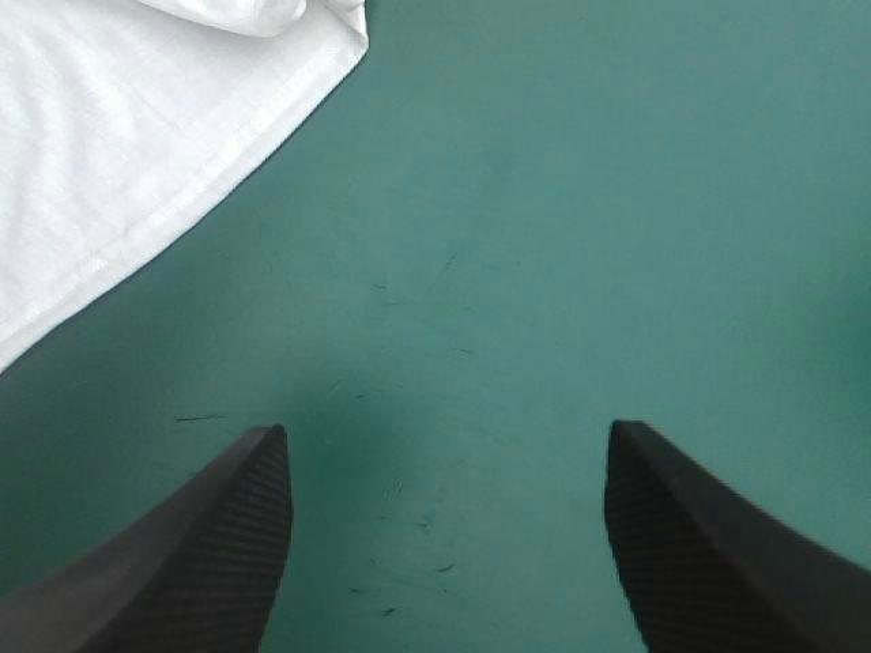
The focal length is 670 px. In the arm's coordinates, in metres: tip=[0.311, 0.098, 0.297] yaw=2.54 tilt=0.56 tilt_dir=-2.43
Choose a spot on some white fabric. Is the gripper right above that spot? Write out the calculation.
White fabric: at (140, 109)
Going straight down, the gripper lands at: (365, 436)
Offset right in the image ≈ -0.117 m
Offset up in the image ≈ 0.158 m
Image right, in the arm's axes = (cos(yaw), sin(yaw)) = (cos(2.54), sin(2.54)) = (-0.824, 0.566)
Image up, in the arm's axes = (-sin(yaw), cos(yaw)) = (-0.566, -0.824)
Move = offset right × image right + offset up × image up = -0.117 × (-0.824, 0.566) + 0.158 × (-0.566, -0.824) = (0.007, -0.196) m
Target = tip + move = (0.311, 0.098) + (0.007, -0.196) = (0.318, -0.098) m
Distance to move = √(0.007² + (-0.196)²) = 0.196 m
Lined up (within 0.02 m)? 0.196 ≥ 0.02, so no
